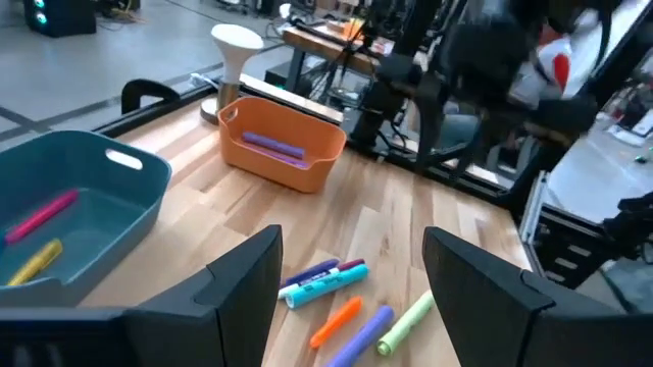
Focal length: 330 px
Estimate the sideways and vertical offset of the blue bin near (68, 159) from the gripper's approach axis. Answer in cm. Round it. 32 cm left, then 5 cm down
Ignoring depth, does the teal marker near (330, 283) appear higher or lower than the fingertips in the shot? lower
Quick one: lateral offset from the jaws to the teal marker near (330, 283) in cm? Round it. 1 cm left
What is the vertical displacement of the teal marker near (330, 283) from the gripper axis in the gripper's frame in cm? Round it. 19 cm down
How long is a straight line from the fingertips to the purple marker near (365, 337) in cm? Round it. approximately 28 cm
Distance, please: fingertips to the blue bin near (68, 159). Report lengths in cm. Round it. approximately 43 cm
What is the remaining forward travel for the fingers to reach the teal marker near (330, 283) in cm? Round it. approximately 24 cm
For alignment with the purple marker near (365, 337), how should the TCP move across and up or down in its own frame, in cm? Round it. 3 cm right, then 22 cm down
